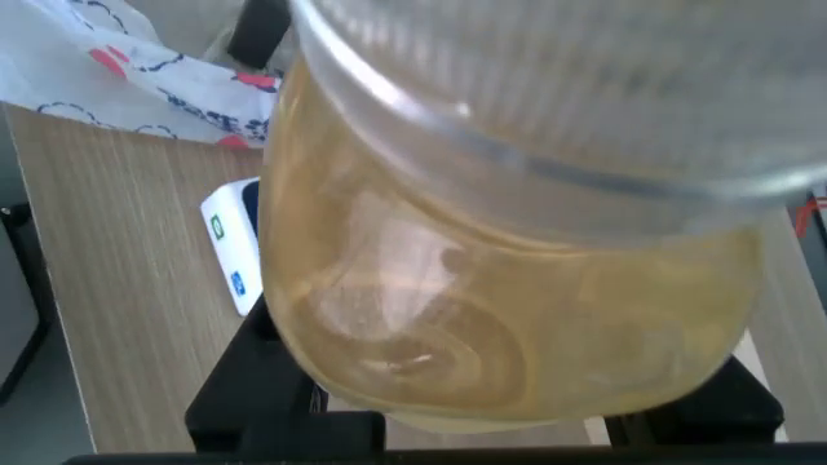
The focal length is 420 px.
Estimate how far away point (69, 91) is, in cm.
27.2
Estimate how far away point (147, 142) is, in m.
0.318
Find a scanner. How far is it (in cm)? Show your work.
Location: (233, 246)
Opposite edges: (229, 184), (232, 296)
Apparent span = √((232 − 229)² + (296 − 184)²) = 112 px
True span ≈ 8.6 cm
Distance = focal length × true span ÷ apparent span = 420 × 8.6 ÷ 112 = 32.2 cm
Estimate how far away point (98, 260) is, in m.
0.285
